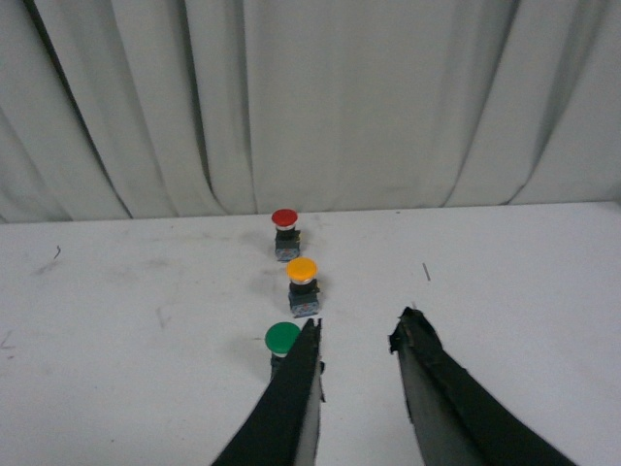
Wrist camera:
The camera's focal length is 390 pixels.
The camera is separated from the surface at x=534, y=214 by 66.6 cm.
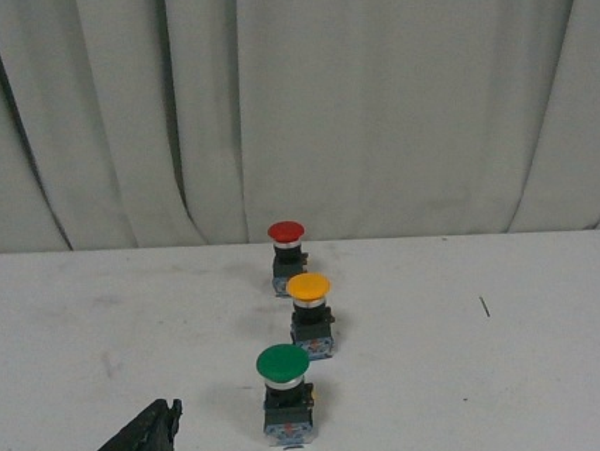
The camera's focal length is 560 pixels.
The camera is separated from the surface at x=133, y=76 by 60.2 cm.
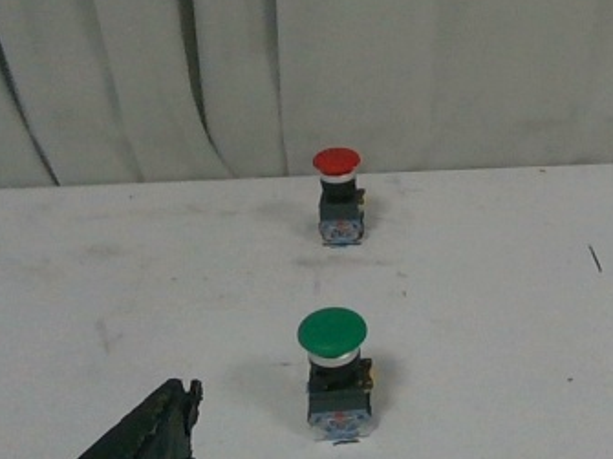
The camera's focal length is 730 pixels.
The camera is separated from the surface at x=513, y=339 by 49.2 cm.
